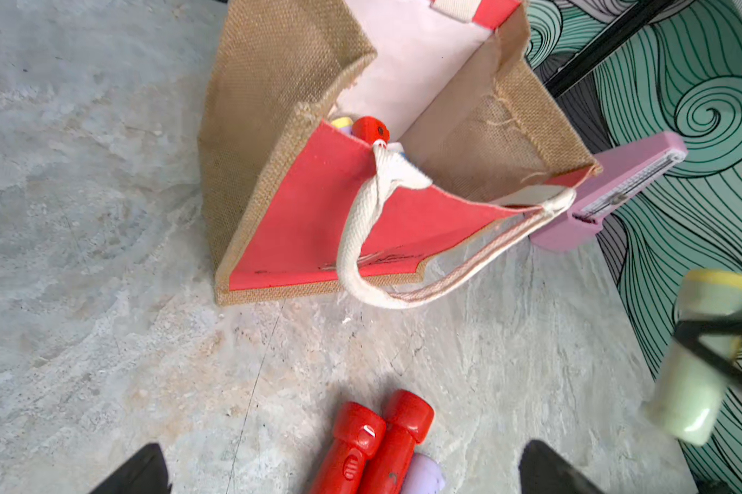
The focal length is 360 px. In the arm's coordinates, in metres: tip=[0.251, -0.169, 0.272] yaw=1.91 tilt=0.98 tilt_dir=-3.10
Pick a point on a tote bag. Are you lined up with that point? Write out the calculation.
Tote bag: at (296, 219)
Where the gripper would land if lowered vertically: (218, 438)
Gap right in the picture ~ 0.015 m
Gap up in the picture ~ 0.127 m
Picture right, in the arm's axes = (cos(yaw), sin(yaw)) = (cos(1.91), sin(1.91)) = (-0.333, 0.943)
Picture up, in the arm's axes = (-sin(yaw), cos(yaw)) = (-0.943, -0.333)
Move = gap right * picture right + gap up * picture up = 0.015 * (-0.333, 0.943) + 0.127 * (-0.943, -0.333) = (-0.125, -0.028) m
New position = tip + move = (0.251, -0.169) + (-0.125, -0.028) = (0.126, -0.197) m
Distance to move = sqrt((-0.125)**2 + (-0.028)**2) = 0.128 m
Lined up (within 0.02 m)? 0.128 >= 0.02, so no
